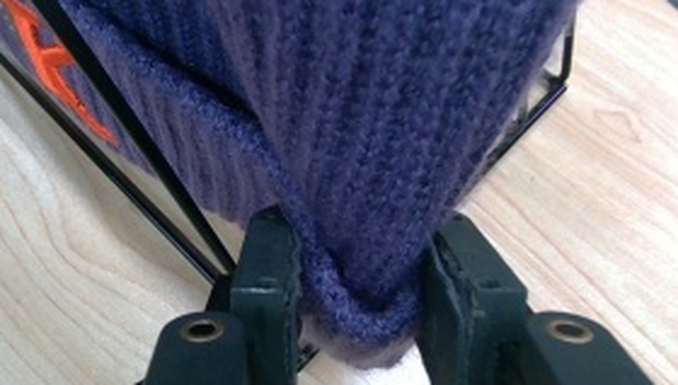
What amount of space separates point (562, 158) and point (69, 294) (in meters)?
0.19

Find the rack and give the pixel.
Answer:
(127,117)

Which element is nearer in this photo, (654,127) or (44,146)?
(44,146)

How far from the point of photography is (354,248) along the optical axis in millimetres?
78

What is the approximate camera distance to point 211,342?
61 millimetres

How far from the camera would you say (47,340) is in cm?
16.5

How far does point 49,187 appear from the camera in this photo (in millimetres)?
186

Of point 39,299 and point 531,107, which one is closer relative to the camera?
point 39,299

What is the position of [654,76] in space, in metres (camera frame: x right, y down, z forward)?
(0.134, -0.049, 0.233)

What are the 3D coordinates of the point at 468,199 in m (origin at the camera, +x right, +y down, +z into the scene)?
(0.048, 0.003, 0.202)

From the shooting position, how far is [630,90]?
0.23m

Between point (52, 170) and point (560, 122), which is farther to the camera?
point (560, 122)

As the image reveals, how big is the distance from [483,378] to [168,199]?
0.14 m

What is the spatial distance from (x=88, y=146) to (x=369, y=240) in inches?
6.13

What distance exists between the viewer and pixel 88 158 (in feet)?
0.63

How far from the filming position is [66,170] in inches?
7.46

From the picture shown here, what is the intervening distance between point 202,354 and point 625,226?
0.620 feet

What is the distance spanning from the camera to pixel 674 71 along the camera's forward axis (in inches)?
9.25

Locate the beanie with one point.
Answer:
[345, 69]
